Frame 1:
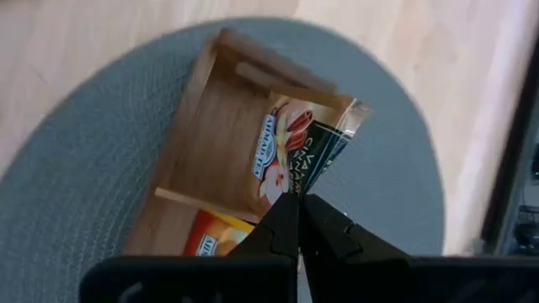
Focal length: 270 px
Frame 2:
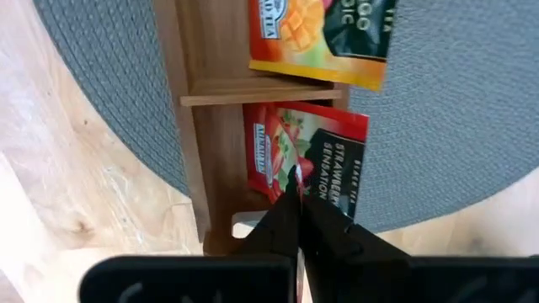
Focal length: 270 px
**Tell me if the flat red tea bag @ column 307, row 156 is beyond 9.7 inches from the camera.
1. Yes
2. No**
2.

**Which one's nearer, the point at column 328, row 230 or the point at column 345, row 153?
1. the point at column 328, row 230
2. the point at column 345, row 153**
1.

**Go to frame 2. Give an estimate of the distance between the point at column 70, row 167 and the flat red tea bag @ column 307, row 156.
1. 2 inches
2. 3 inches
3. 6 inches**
3.

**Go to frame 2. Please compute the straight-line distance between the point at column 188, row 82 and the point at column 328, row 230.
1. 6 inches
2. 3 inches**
2.

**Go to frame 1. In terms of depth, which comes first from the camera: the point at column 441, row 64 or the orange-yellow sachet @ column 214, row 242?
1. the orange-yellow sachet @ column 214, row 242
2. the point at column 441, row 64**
1.

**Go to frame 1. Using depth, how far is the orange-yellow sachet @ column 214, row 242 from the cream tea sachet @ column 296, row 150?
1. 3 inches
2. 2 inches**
1.

